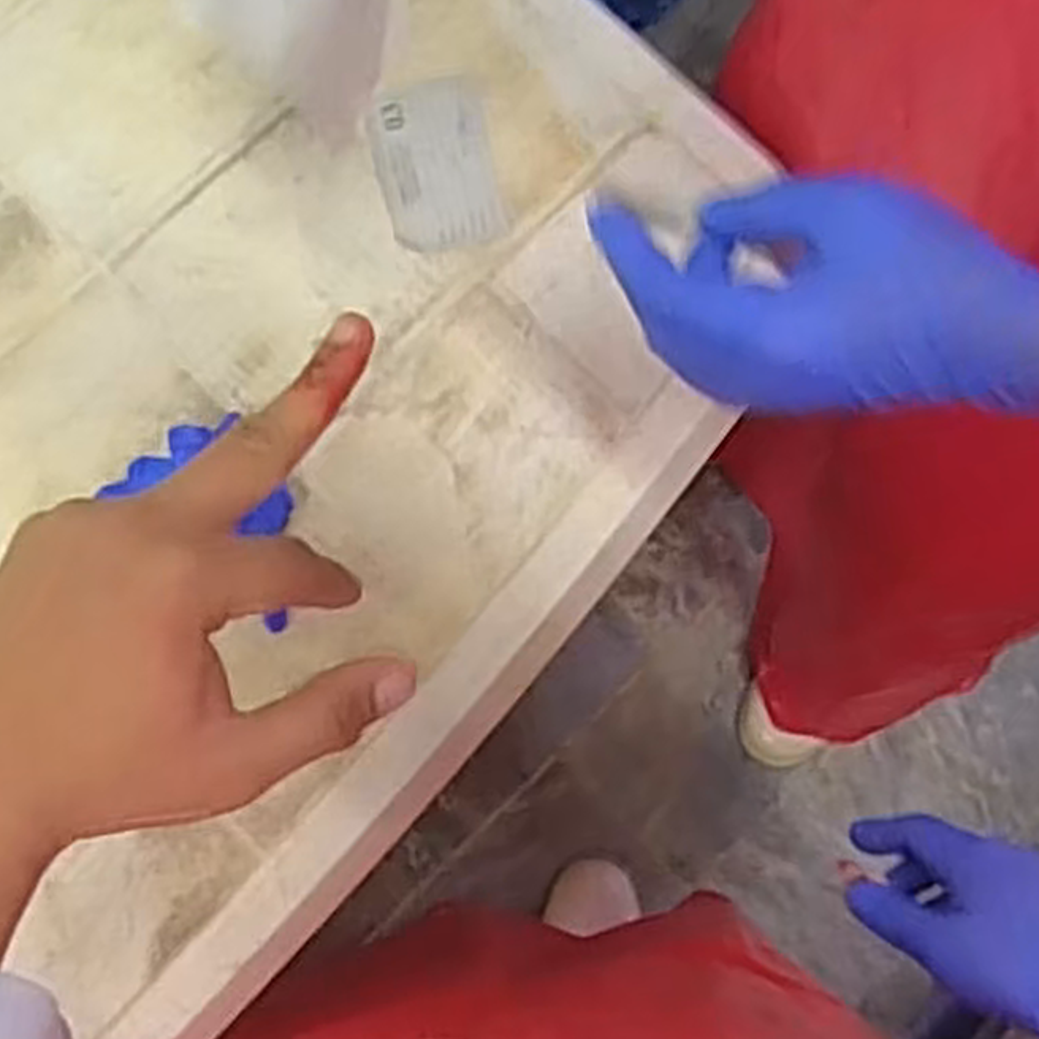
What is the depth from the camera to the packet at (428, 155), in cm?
79.5
